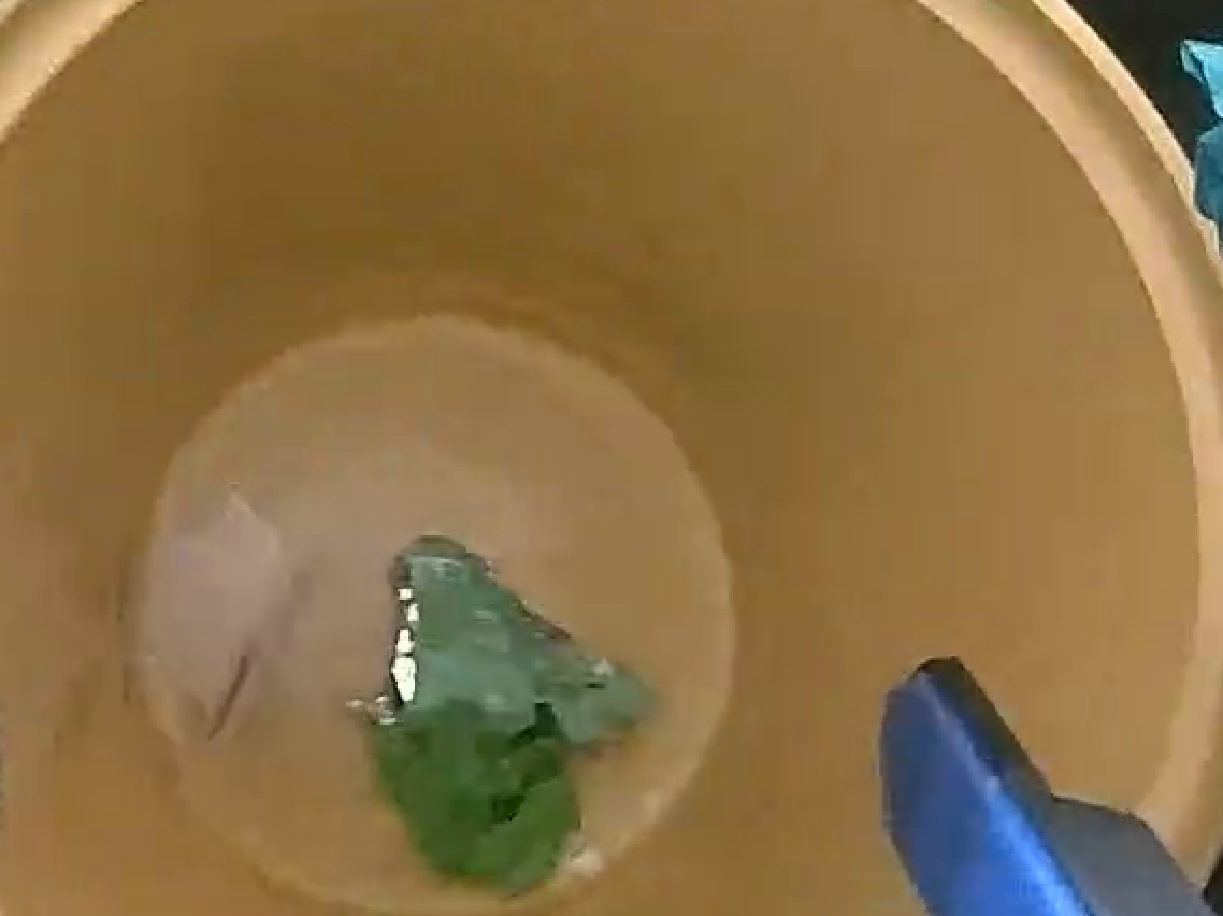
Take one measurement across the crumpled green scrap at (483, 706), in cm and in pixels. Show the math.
Real size ~ 9.3 cm
Endpoints: (410, 847), (535, 609)
Size in pixels = sqrt((535 - 410)**2 + (847 - 609)**2) = 269 px
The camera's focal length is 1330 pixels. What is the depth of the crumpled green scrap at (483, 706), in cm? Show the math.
Distance = focal length * real size / size in pixels = 1330 * 9.3 / 269 = 46.0 cm
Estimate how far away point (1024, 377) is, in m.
0.294
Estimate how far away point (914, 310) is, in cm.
32.9
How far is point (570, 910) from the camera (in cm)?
41.6
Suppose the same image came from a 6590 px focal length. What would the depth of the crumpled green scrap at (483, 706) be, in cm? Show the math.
Distance = focal length * real size / size in pixels = 6590 * 9.3 / 269 = 227.8 cm
